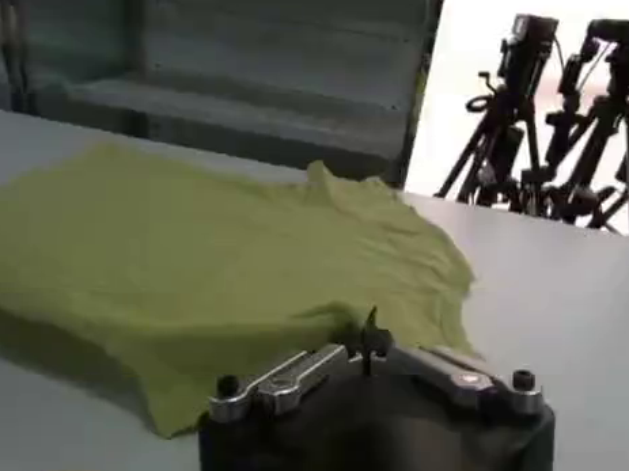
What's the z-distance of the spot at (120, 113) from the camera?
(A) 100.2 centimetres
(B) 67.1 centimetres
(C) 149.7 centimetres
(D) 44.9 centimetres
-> C
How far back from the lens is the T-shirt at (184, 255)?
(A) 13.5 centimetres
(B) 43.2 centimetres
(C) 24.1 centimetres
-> B
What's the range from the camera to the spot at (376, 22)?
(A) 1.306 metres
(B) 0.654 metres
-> A
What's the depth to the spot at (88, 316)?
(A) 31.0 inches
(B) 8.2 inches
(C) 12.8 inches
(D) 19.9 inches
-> C
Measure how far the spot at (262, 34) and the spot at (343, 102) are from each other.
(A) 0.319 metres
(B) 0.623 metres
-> A
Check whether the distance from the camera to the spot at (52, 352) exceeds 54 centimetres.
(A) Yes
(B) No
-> B
